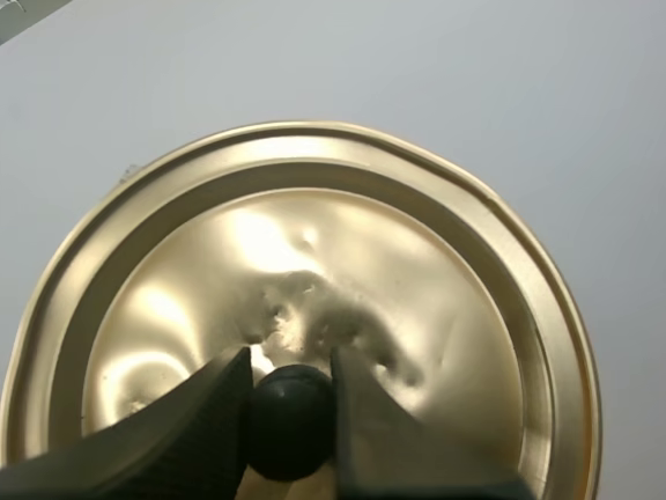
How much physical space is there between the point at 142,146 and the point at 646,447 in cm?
36.8

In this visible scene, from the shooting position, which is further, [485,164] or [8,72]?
[8,72]

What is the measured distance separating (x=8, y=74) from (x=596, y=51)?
16.72 inches

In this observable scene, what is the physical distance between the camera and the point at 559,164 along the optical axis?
0.941 feet

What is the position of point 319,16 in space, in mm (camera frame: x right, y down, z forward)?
(-10, -170, 329)

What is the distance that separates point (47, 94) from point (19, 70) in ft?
0.111

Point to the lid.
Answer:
(311,248)

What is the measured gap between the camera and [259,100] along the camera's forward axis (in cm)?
31.7

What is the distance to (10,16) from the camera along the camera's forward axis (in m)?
0.401

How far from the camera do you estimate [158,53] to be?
0.334 metres

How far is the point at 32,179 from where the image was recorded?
0.318m

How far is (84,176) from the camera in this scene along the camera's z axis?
0.315m

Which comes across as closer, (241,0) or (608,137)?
(608,137)

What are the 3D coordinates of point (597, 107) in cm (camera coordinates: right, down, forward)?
(17.5, -9.5, 29.4)

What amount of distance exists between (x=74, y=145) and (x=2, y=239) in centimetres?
8.1

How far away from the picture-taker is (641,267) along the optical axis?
26.8cm

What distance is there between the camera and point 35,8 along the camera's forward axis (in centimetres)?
39.4
